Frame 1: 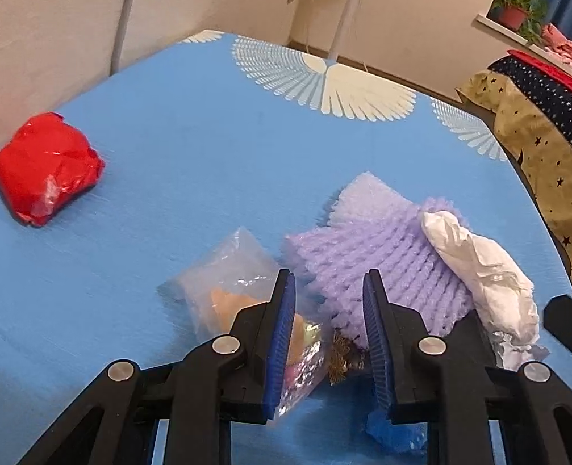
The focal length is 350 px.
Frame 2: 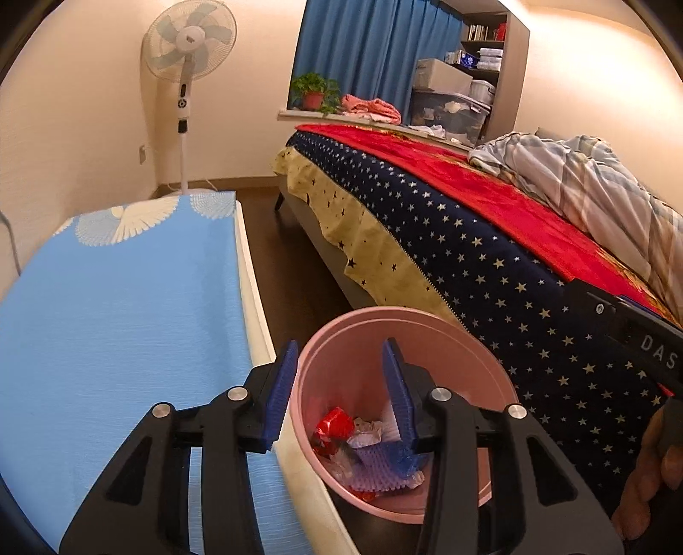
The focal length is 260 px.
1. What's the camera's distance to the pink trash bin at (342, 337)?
29.4 cm.
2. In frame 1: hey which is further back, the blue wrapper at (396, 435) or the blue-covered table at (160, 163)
The blue-covered table.
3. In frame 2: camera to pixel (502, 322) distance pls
26.5 cm.
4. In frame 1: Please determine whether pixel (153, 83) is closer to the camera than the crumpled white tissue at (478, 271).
No.
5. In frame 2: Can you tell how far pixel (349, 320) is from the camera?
29.7 cm.
